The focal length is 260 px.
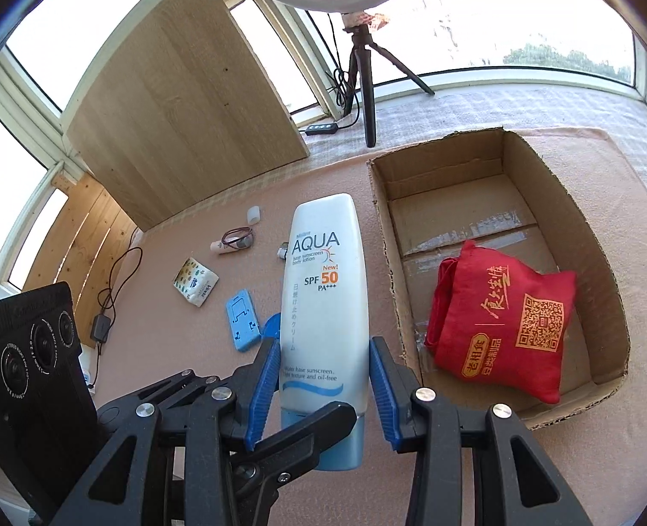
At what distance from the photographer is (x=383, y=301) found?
0.24 metres

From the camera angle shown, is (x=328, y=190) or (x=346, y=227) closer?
(x=346, y=227)

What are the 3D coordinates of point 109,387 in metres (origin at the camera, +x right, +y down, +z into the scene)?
(-0.467, 0.264, 0.382)

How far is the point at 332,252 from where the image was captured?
12.8cm

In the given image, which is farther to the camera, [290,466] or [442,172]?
[442,172]

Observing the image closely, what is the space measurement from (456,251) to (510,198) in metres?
0.10

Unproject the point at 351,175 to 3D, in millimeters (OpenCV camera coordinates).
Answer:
(39, -124, 358)

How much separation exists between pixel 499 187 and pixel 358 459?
29.2cm

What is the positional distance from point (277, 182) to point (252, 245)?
0.422 feet

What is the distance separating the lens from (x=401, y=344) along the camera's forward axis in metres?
0.15

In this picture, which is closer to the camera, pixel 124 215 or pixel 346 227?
pixel 346 227

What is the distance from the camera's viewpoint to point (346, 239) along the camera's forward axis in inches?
5.14

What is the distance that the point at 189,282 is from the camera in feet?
1.16

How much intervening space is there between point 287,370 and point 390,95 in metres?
0.52

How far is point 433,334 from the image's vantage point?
18.5 cm

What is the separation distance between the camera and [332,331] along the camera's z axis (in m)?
0.11

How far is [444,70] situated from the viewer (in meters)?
0.39
